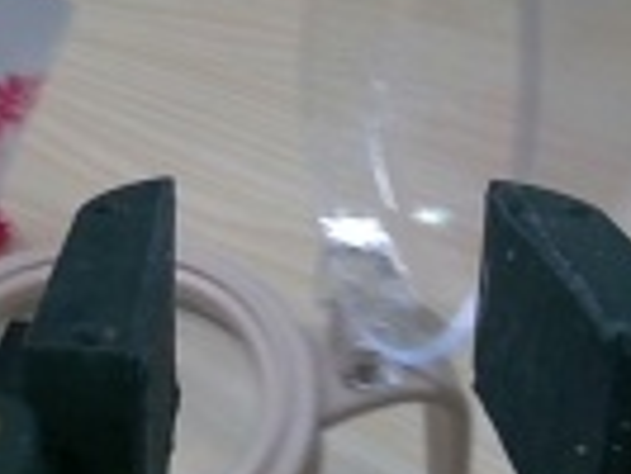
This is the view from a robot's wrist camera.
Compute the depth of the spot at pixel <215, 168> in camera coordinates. 36.6 centimetres
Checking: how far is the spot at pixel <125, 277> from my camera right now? 8.4 centimetres
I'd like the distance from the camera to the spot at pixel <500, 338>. 9.8 centimetres
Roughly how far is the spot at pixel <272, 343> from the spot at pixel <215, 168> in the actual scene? 19.4 centimetres
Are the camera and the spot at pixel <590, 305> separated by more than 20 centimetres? No
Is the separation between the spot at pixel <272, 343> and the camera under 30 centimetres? Yes
